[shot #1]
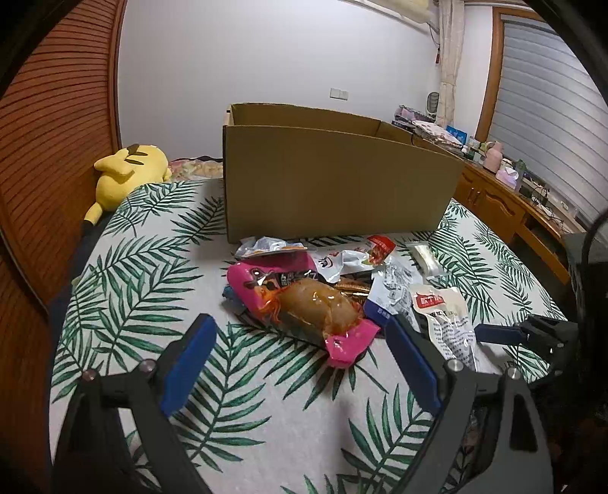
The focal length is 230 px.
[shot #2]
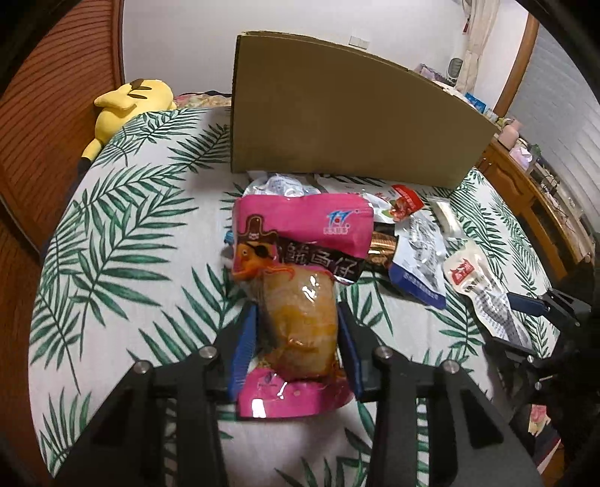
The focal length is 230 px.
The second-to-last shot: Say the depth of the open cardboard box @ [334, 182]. Approximately 22.4 cm.
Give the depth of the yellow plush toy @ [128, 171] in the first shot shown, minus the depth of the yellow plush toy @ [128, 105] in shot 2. 13.6 cm.
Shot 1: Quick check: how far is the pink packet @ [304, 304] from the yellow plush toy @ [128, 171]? Approximately 82.7 cm.
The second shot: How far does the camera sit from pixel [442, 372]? Approximately 6.1 cm.
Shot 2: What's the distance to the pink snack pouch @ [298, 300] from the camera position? Approximately 9.8 cm.
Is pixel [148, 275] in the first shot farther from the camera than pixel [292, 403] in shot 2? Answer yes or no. Yes.
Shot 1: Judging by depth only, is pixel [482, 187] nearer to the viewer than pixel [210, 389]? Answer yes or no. No.
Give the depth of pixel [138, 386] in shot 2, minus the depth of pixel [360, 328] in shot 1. -10.2 cm.
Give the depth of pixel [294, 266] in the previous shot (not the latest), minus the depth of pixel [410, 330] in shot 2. 5.4 cm.
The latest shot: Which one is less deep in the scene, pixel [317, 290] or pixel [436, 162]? Pixel [317, 290].
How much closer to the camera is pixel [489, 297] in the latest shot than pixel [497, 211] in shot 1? 90.6 cm.
